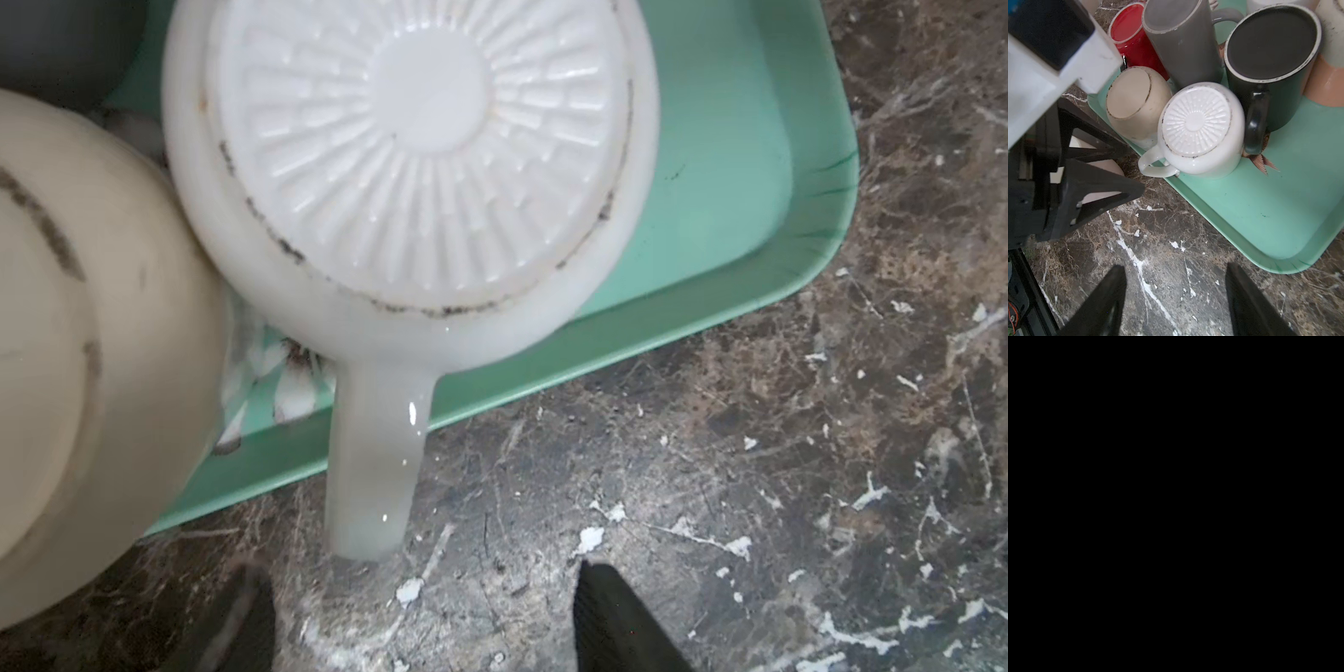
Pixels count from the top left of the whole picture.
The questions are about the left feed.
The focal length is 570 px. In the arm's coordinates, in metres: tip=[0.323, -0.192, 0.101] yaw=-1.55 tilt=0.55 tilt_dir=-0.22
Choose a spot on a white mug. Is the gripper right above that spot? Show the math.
White mug: at (420, 87)
Where the gripper would land: (406, 563)
Offset right in the picture ≈ 0.000 m
Offset up in the picture ≈ 0.080 m
Picture right, in the arm's axes = (cos(yaw), sin(yaw)) = (cos(-1.55), sin(-1.55)) = (0.021, -1.000)
Picture up, in the arm's axes = (-sin(yaw), cos(yaw)) = (1.000, 0.021)
Move = offset right × picture right + offset up × picture up = 0.000 × (0.021, -1.000) + 0.080 × (1.000, 0.021) = (0.080, 0.002) m
Target = tip + move = (0.323, -0.192) + (0.080, 0.002) = (0.403, -0.190) m
Distance to move = √(0.080² + 0.002²) = 0.080 m
Lined up (within 0.02 m)? 0.080 ≥ 0.02, so no
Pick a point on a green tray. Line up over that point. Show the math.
Green tray: at (756, 256)
Where the gripper would land: (406, 563)
Offset right in the picture ≈ 0.133 m
Offset up in the picture ≈ 0.063 m
Picture right, in the arm's axes = (cos(yaw), sin(yaw)) = (cos(-1.55), sin(-1.55)) = (0.021, -1.000)
Picture up, in the arm's axes = (-sin(yaw), cos(yaw)) = (1.000, 0.021)
Move = offset right × picture right + offset up × picture up = 0.133 × (0.021, -1.000) + 0.063 × (1.000, 0.021) = (0.066, -0.132) m
Target = tip + move = (0.323, -0.192) + (0.066, -0.132) = (0.389, -0.324) m
Distance to move = √(0.066² + (-0.132)²) = 0.148 m
Lined up to begin with (within 0.02 m)? 0.148 ≥ 0.02, so no
